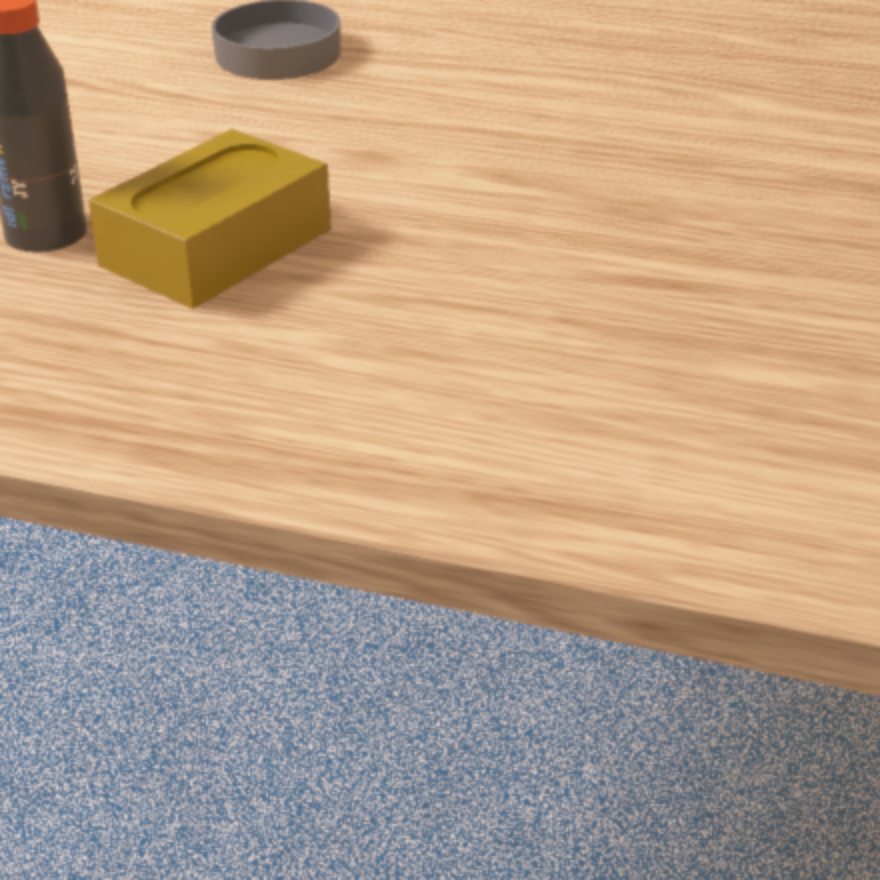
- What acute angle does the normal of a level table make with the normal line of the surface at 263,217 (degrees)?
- 90°.
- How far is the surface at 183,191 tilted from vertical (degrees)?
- 90°.
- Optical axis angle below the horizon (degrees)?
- 36°.
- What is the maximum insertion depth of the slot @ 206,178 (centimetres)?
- 0.4 cm.
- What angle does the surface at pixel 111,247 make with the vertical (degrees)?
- 0°.
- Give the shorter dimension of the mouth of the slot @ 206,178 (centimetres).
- 3.7 cm.
